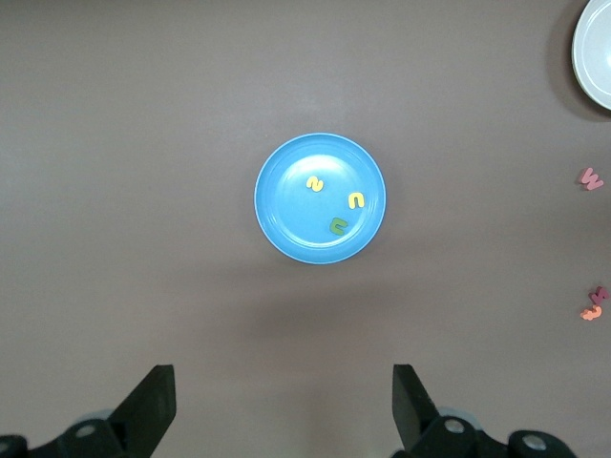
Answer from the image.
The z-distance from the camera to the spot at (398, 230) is 587mm.
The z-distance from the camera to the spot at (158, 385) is 134mm.
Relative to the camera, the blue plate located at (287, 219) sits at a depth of 577mm.
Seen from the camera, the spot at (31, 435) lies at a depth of 644mm.
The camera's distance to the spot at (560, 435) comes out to 644mm.
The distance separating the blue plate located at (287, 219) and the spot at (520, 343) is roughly 442mm.
